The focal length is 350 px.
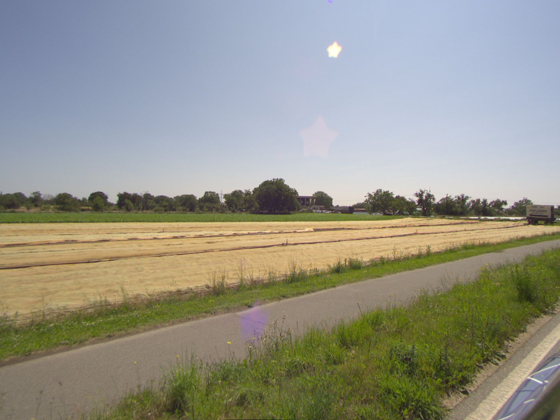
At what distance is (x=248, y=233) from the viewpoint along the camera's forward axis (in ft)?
110

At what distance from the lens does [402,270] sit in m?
11.8

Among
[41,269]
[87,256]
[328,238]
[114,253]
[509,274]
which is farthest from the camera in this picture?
[328,238]

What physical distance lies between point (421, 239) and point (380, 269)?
18056 mm

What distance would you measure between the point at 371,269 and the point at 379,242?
15.3 m

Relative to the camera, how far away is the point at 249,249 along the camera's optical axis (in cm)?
2026

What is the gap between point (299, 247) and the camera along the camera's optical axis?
2134cm

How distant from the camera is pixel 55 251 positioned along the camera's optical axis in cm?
1813

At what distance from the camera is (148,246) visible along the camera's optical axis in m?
21.0

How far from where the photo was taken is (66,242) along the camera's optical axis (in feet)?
78.8

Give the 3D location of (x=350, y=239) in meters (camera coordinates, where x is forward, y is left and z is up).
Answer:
(26.93, -5.34, -2.20)

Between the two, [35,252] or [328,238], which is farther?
[328,238]

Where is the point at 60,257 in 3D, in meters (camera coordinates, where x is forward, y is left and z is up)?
(15.66, 10.26, -2.15)

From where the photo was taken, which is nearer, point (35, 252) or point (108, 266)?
point (108, 266)

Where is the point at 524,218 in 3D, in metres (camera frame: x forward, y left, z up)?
(66.07, -44.32, -1.56)

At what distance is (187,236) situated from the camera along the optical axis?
30.9 meters

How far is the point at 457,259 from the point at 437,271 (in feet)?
12.0

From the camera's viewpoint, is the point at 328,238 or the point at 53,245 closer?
the point at 53,245

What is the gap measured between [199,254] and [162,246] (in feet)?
16.4

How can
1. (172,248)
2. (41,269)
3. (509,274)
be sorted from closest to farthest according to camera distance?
(509,274), (41,269), (172,248)

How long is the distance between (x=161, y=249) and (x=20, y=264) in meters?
6.92

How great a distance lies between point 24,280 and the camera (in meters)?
10.5

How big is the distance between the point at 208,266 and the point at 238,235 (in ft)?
63.1
